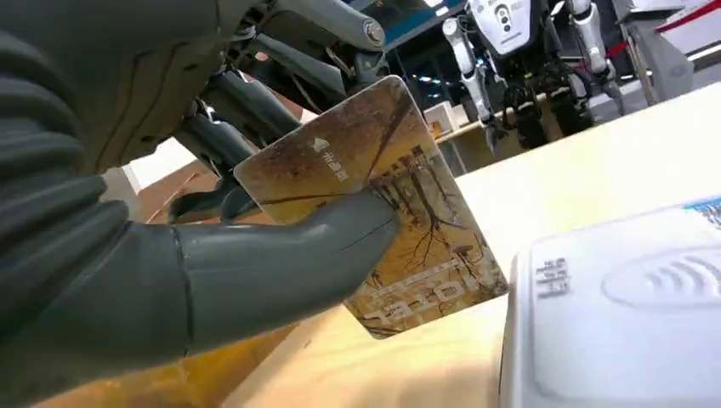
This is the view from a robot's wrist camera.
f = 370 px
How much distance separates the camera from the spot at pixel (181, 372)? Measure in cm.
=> Around 19.2 centimetres
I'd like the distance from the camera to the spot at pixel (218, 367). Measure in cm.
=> Around 20.3 centimetres
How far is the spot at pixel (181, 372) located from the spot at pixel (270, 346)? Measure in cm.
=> Around 5.3 centimetres
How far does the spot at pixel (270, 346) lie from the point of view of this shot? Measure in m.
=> Around 0.228 metres
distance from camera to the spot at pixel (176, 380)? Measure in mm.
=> Around 194 millimetres
